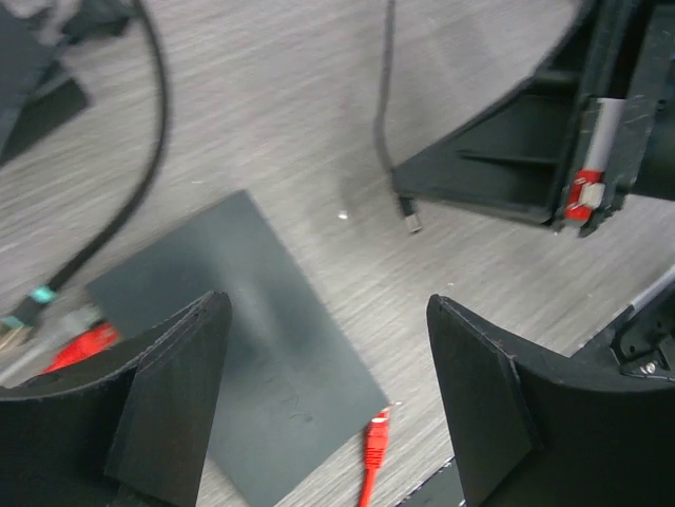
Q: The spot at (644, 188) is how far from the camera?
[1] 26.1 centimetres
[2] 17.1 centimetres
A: [2]
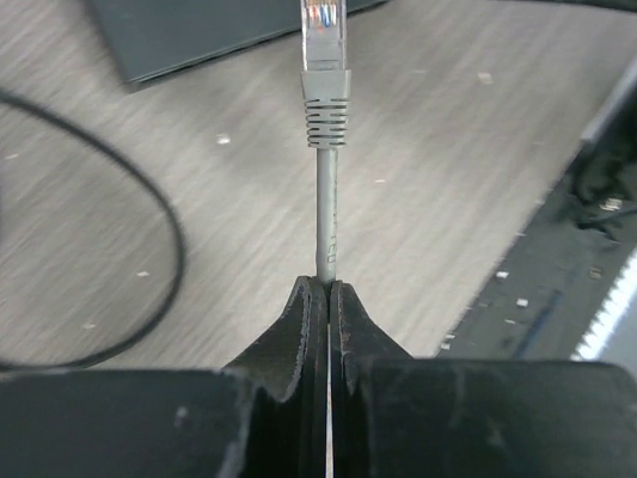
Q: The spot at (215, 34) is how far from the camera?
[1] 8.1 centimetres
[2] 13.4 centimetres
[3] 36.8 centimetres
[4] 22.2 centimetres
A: [4]
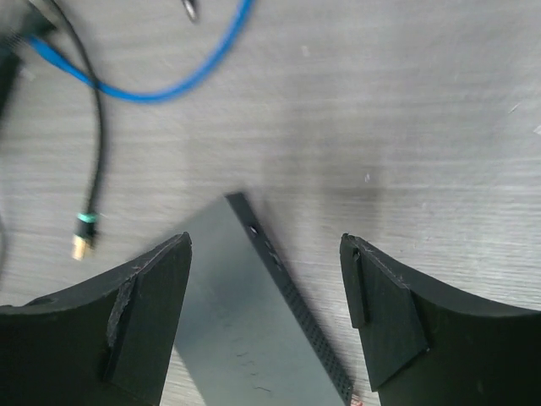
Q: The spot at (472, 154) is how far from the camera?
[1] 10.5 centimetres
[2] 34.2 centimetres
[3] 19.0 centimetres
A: [3]
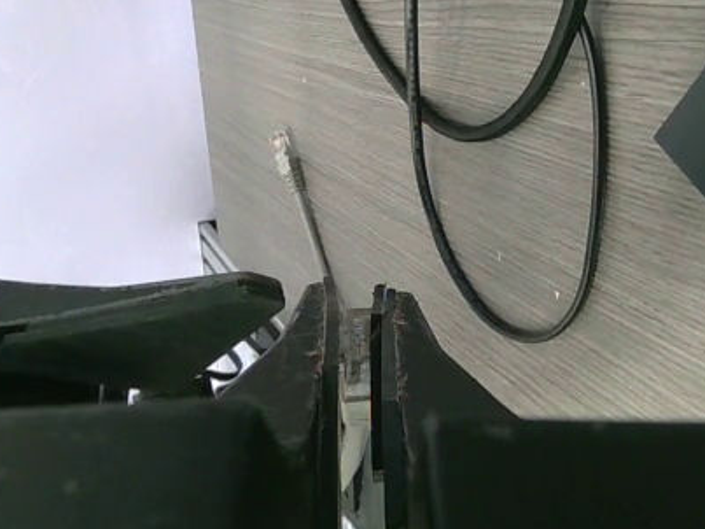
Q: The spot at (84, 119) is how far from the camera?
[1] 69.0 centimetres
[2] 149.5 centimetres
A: [1]
